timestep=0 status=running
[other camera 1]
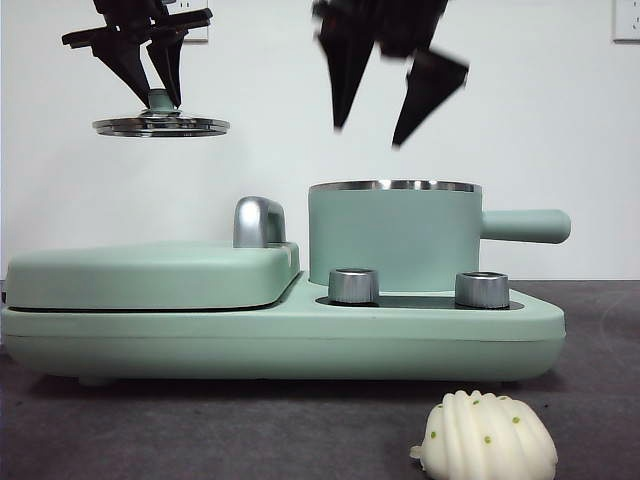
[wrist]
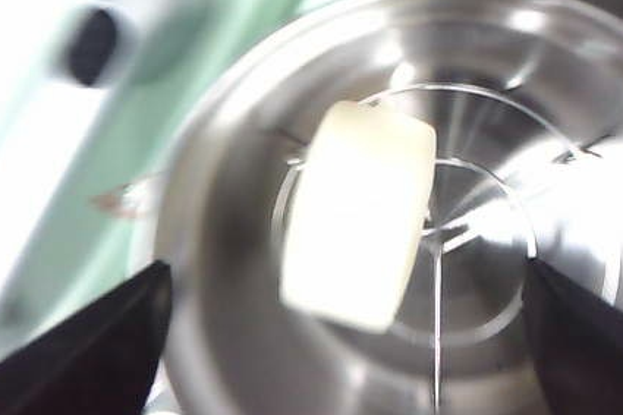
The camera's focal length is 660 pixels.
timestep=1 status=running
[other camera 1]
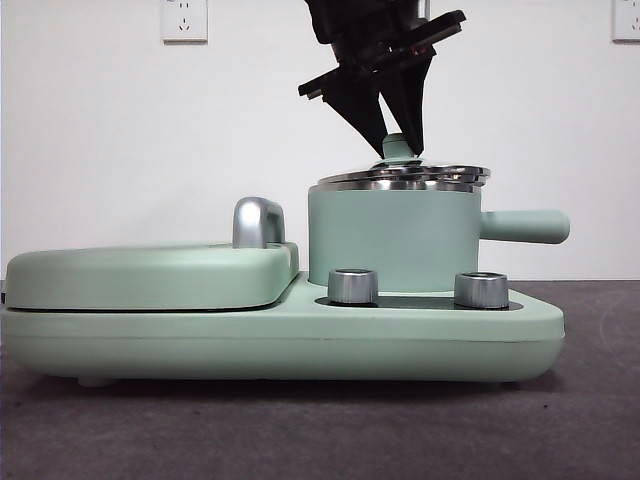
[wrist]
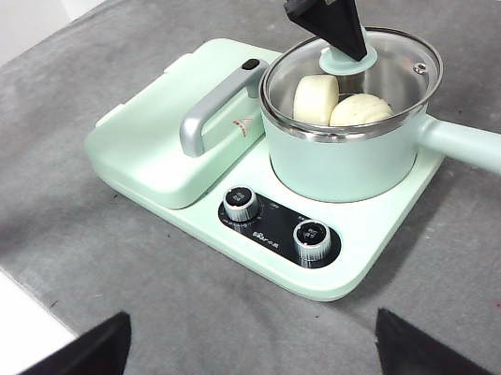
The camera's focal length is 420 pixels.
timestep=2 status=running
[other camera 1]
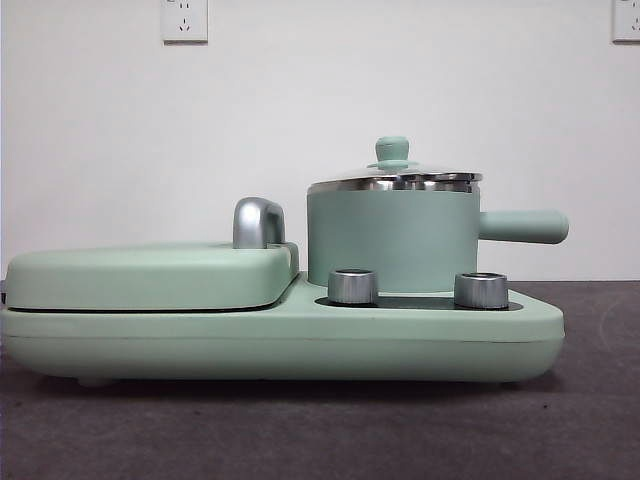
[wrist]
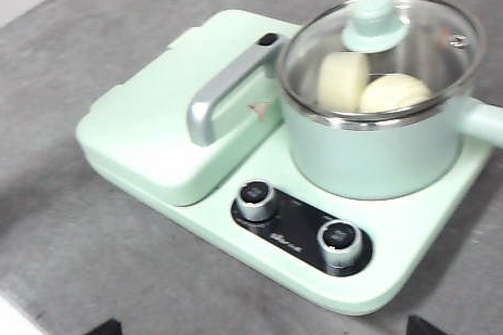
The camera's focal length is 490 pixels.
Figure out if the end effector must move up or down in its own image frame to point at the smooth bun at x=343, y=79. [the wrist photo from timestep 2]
Up
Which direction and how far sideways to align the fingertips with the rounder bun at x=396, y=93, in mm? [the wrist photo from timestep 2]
106 mm to the right
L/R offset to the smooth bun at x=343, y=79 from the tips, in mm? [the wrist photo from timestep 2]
67 mm to the right
